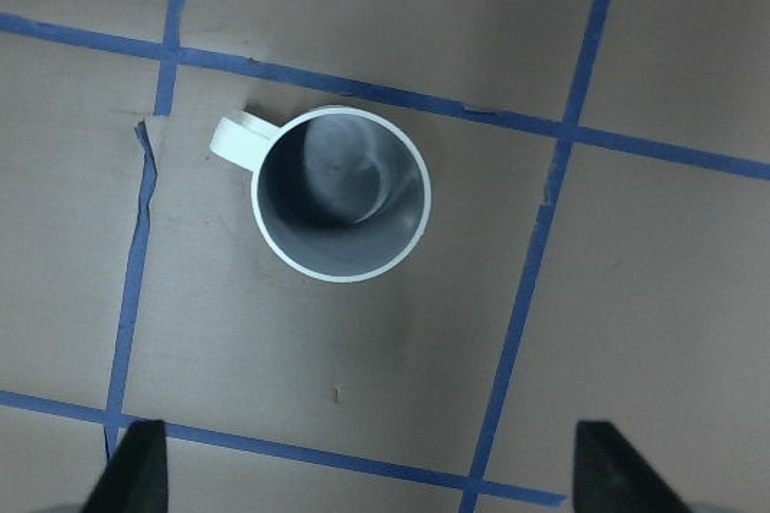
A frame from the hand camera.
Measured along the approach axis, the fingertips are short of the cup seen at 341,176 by 21.8 cm.
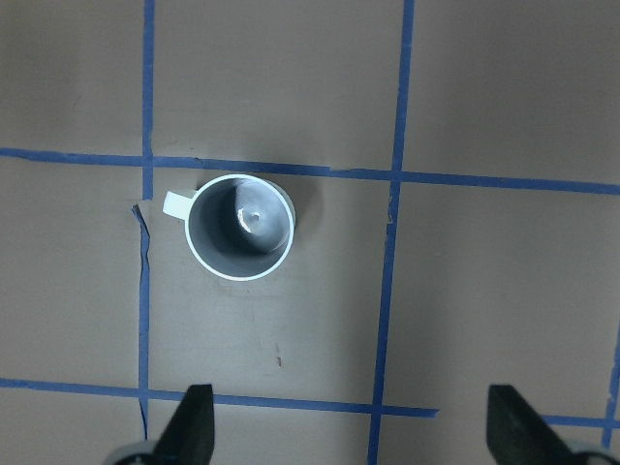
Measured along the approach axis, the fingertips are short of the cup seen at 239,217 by 28.6 cm.
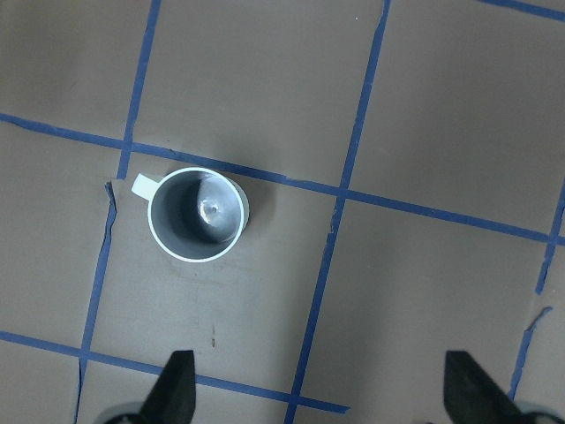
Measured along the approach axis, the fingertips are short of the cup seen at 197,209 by 29.5 cm.
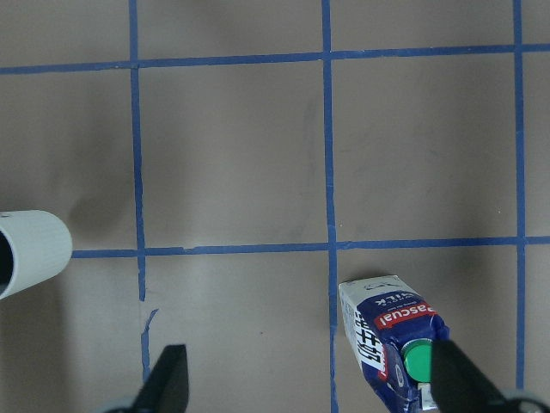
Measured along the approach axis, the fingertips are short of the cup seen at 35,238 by 24.7 cm.
